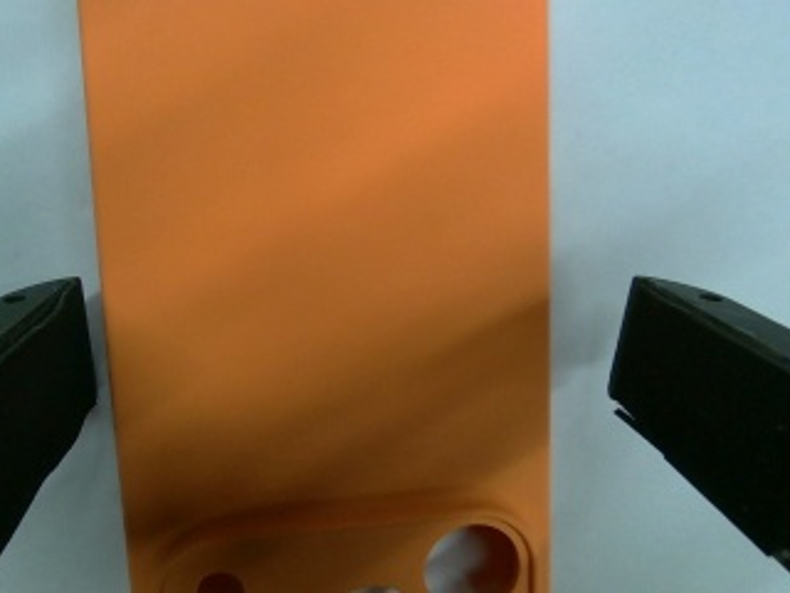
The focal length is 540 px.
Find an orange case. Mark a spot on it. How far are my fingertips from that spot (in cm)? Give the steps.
Where the fingertips would meet: at (366, 306), depth ≈ 11.2 cm
Orange case: at (319, 129), depth ≈ 7.8 cm
Forward = object depth − fingertip depth = 7.8 − 11.2 = -3.4 cm
Right of the fingertips ≈ -1.0 cm
Down from the fingertips ≈ -2.6 cm
Distance = √(forward² + right² + down²) = √((-3.4)² + (-1.0)² + (-2.6)²) = 4.4 cm
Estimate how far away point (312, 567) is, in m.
0.092
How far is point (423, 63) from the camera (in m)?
0.087
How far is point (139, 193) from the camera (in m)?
0.077
